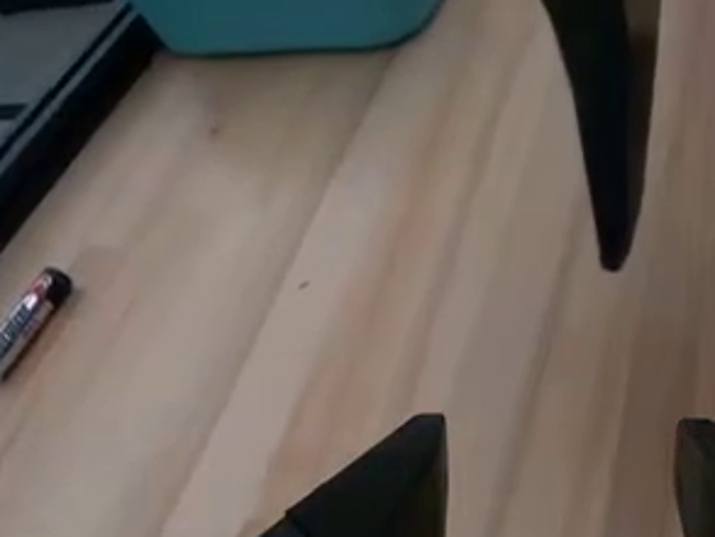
So how far away from us is the spot at pixel <545, 47> in this picture?
a: 0.303 m
b: 0.722 m
c: 0.468 m
d: 1.115 m
a
How much distance separates the camera from the spot at pixel <125, 264>?
a: 0.301 m
b: 0.149 m
a
how far is it the spot at pixel <15, 32> to the spot at pixel <284, 86>
a: 5.351 m
b: 0.638 m
c: 1.296 m
d: 2.633 m
d
What's the straight distance from the spot at pixel <545, 47> over to the spot at pixel <535, 274>?
a: 0.237 m
b: 0.482 m
c: 0.057 m
d: 0.116 m
d
I'd like the distance from the camera to the spot at pixel <535, 274>.
a: 0.229 m
b: 0.109 m
a
So how far away from us is the spot at pixel <289, 54> in this picture?
a: 0.363 m
b: 0.766 m
a
How far off is the spot at pixel <15, 32> from whoever took this picture?
a: 1.727 m
b: 2.690 m
b
What's the camera depth reading for the spot at pixel <284, 86>?
a: 0.584 m
b: 0.347 m
b
